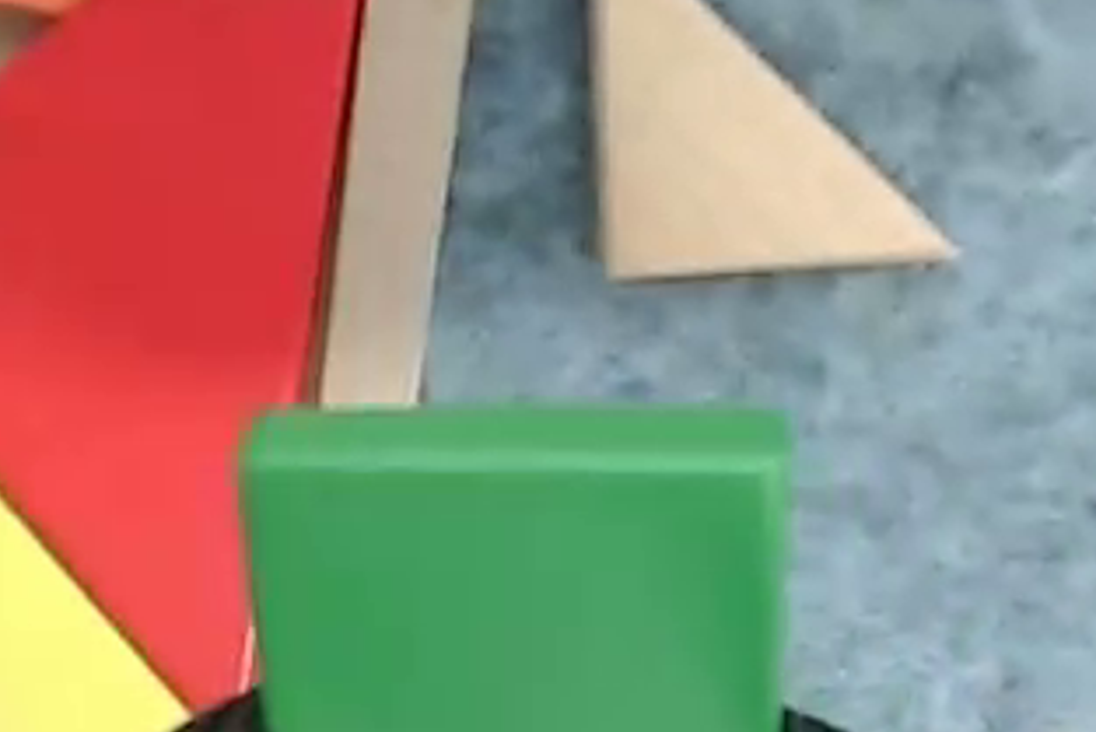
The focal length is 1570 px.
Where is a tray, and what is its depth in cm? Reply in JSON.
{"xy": [428, 78], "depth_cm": 14.5}
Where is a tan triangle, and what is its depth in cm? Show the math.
Pixel: (719, 145)
Endpoints: (601, 254), (776, 72)
Span in the image = √((776 − 601)² + (254 − 72)²) = 252 px
Real span ≈ 2.3 cm
Depth = focal length × real span ÷ span in the image = 1570 × 2.3 ÷ 252 = 14.3 cm
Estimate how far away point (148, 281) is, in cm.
14.9
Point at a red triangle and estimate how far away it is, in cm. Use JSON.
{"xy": [145, 288], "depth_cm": 15.0}
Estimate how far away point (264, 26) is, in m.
0.142
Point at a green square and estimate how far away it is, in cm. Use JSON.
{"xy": [516, 618], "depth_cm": 10.4}
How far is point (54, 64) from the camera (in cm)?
14.3
